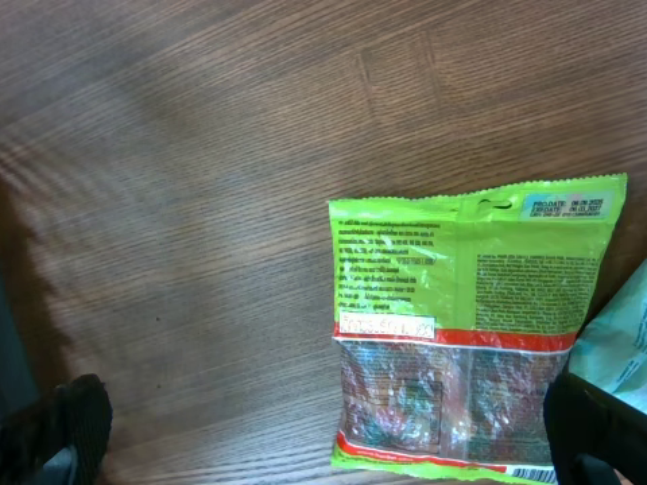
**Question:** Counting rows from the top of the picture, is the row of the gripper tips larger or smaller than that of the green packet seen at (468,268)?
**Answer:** Larger

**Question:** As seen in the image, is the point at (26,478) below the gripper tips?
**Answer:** Yes

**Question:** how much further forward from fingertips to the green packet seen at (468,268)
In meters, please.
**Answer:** Approximately 0.120 m

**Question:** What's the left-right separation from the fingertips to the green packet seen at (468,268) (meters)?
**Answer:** Right by 0.069 m

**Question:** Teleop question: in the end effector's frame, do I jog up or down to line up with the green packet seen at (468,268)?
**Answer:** Down

